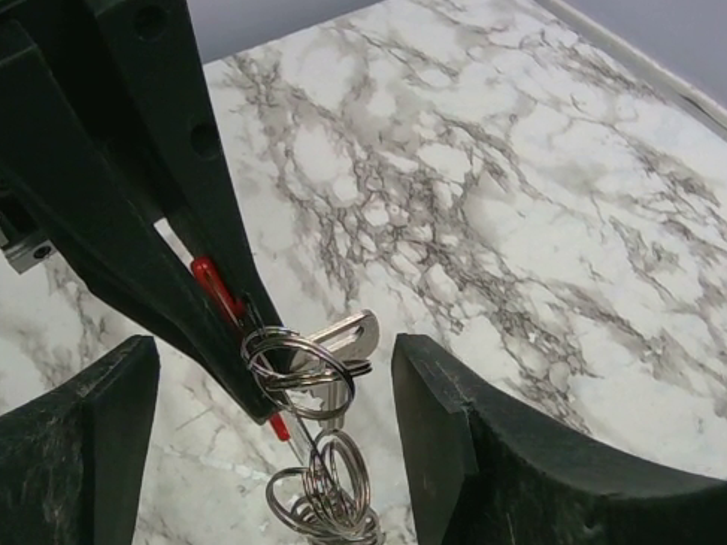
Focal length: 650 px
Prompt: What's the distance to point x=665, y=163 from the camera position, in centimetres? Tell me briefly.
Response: Close to 63.7cm.

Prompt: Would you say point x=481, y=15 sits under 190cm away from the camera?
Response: Yes.

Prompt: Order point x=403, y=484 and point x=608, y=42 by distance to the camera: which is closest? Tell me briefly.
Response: Going with point x=403, y=484.

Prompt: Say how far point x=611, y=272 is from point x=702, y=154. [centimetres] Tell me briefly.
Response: Roughly 18.3cm in a straight line.

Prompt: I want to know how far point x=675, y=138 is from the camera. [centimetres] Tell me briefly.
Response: 65.8cm, roughly.

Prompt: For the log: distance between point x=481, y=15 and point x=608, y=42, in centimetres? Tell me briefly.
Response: Around 14.5cm, point to point.

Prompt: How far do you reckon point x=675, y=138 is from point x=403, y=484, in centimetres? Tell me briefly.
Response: Roughly 44.3cm in a straight line.

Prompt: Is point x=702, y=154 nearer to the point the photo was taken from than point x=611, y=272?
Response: No.

